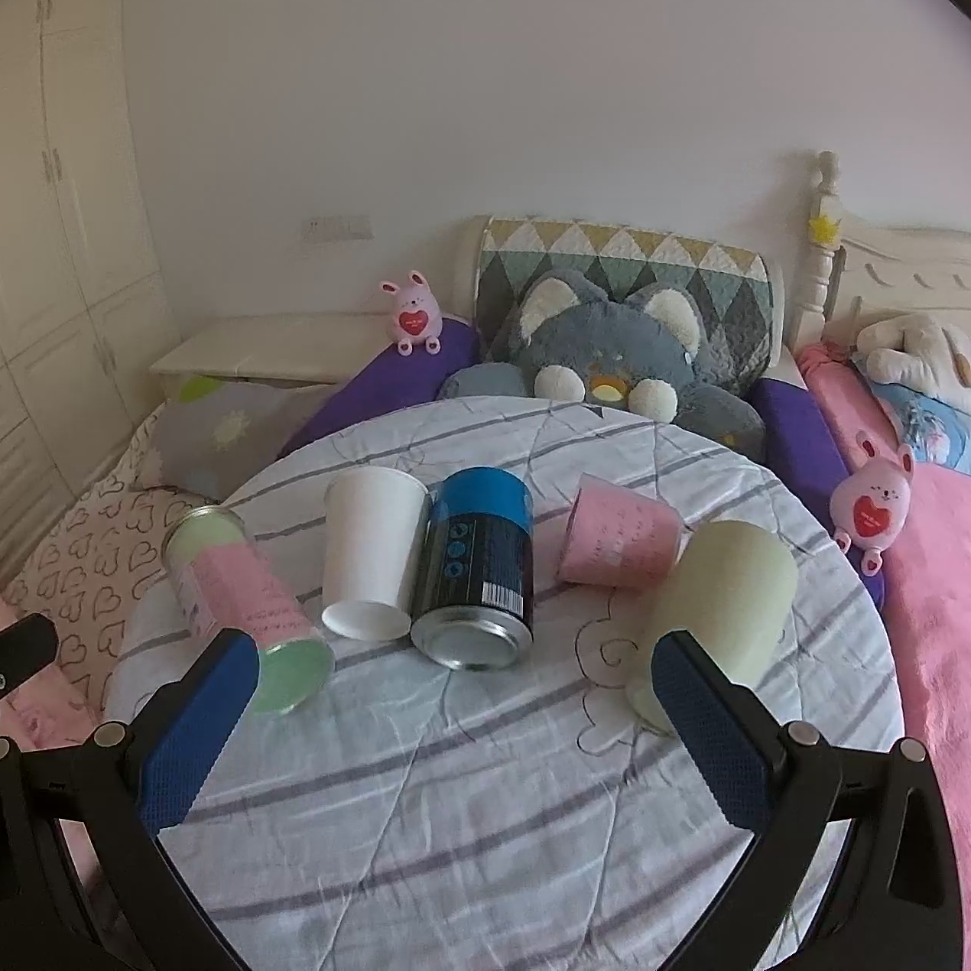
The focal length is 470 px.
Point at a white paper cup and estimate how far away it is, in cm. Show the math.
Pixel: (374, 506)
Edge pixels: (358, 638), (381, 467)
Size in the image = sqrt((381 - 358)**2 + (638 - 467)**2) = 173 px
True size ~ 10.3 cm
Depth = focal length * true size / size in the image = 470 * 10.3 / 173 = 28.0 cm
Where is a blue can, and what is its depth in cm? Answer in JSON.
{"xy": [475, 569], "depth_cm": 23.6}
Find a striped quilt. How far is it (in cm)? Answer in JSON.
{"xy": [433, 817], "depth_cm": 19.1}
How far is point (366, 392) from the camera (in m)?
0.782
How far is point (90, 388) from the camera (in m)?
1.365
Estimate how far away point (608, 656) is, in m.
0.252
